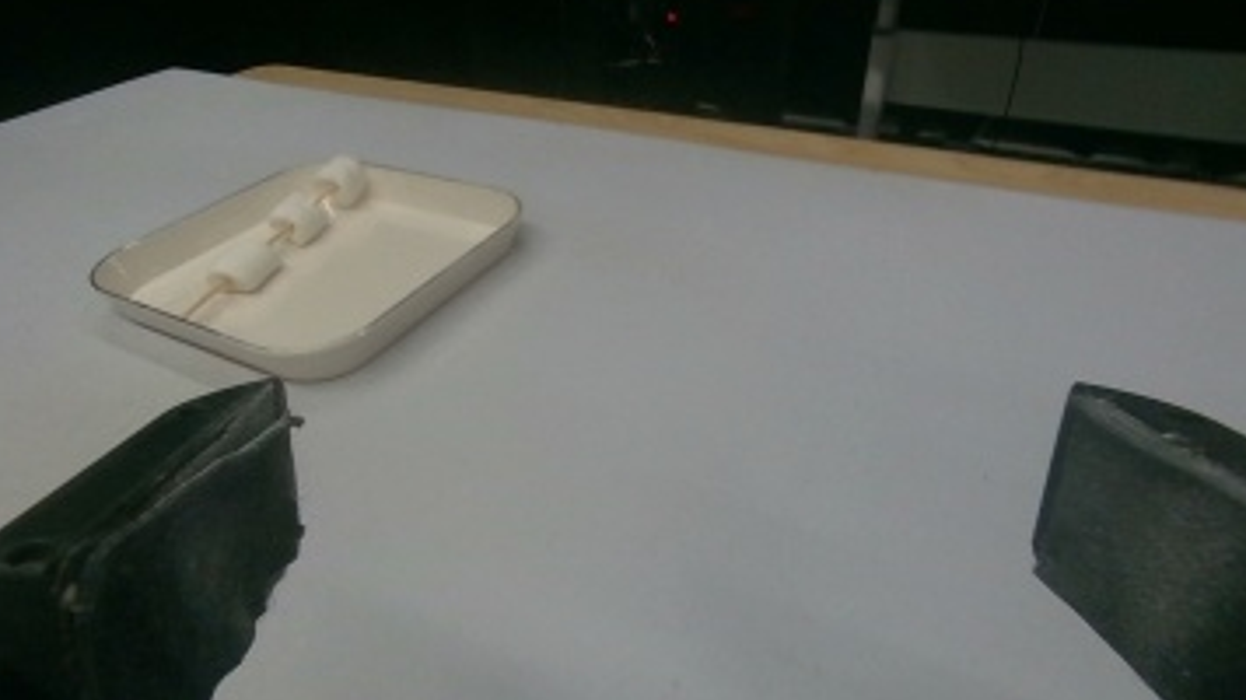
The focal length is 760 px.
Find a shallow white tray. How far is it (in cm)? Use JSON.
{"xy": [358, 285], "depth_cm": 33.6}
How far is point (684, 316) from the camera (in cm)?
30.6
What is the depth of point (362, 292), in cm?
33.0
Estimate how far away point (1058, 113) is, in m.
1.497
